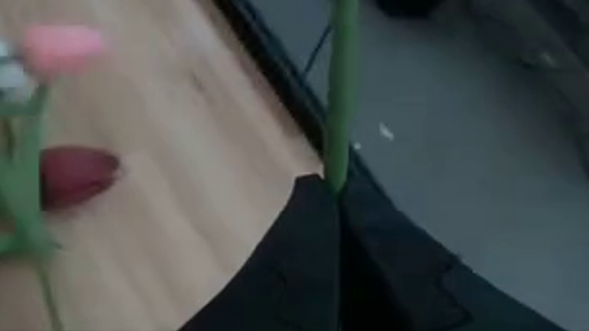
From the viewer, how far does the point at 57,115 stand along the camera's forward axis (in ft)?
1.227

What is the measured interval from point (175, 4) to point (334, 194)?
1.378 ft

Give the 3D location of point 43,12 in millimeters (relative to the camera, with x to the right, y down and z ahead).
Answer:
(-169, -103, 408)

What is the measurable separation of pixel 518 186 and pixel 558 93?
0.798m

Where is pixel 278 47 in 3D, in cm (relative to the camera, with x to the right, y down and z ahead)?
(-1.4, -9.6, 50.2)

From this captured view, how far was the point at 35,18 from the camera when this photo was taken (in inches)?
15.84

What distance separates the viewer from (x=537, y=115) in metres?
2.534

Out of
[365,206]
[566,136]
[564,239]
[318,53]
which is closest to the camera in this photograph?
[365,206]

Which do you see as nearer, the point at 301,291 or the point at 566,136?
the point at 301,291

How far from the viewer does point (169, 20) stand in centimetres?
47.2

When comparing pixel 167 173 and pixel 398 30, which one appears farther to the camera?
pixel 398 30

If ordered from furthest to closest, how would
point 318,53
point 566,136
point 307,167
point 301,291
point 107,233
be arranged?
1. point 566,136
2. point 318,53
3. point 307,167
4. point 107,233
5. point 301,291

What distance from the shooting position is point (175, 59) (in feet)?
1.488

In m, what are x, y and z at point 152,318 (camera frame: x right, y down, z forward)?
(-0.076, 0.081, 0.343)

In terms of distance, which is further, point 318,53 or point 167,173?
point 318,53

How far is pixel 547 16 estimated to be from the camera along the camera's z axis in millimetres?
2835

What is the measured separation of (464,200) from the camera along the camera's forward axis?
1.959m

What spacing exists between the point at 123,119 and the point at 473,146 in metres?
1.896

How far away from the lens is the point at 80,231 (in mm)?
346

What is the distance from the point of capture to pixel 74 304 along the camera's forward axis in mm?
324

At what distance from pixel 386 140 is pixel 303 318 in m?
1.870

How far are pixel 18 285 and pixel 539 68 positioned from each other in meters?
2.807

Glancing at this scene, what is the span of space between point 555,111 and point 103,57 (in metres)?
2.544
